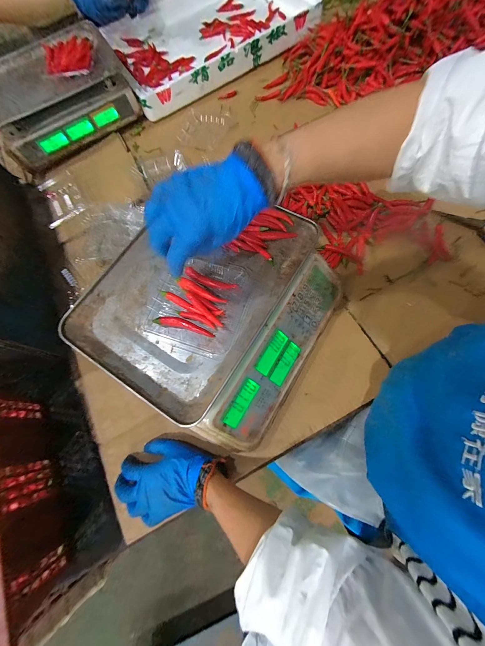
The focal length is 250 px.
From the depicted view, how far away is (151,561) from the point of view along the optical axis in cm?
109.5

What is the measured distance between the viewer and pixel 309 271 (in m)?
0.39

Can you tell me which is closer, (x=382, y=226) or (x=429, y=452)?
(x=429, y=452)

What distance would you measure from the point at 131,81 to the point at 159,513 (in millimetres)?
904

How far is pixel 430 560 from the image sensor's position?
0.573 feet

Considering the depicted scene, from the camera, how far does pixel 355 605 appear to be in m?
0.18

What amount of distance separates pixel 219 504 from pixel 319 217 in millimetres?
516

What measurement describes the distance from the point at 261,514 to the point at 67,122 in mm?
849

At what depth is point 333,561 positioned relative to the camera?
207 millimetres

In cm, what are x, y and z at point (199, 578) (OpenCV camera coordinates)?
(-18.4, 110.5, 108.0)

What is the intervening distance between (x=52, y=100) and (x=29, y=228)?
0.29 meters

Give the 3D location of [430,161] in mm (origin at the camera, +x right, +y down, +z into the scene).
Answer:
(179, -155, 239)

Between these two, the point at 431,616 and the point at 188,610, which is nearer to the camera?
the point at 431,616

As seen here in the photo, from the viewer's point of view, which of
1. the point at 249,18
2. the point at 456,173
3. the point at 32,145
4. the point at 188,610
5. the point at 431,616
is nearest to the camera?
the point at 431,616

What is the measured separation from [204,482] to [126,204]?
54.7 centimetres

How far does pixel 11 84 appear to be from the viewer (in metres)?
0.58

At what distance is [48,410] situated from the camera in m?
0.44

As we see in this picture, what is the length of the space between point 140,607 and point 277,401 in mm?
1250

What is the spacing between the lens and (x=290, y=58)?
0.64m

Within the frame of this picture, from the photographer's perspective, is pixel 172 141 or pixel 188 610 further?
pixel 188 610

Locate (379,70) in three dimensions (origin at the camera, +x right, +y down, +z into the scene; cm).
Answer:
(31.3, -57.6, 57.1)

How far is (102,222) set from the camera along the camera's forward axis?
52.5 centimetres

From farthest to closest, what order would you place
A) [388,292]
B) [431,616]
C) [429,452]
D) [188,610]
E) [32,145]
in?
[188,610], [32,145], [388,292], [429,452], [431,616]
